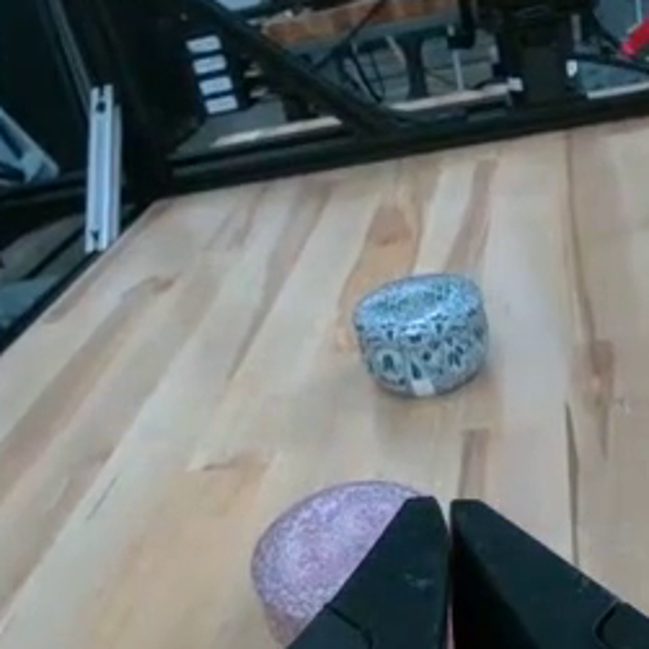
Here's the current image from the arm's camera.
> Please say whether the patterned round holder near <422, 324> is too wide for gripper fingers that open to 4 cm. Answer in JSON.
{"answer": true}
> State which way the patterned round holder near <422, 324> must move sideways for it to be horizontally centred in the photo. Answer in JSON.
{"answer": "left"}
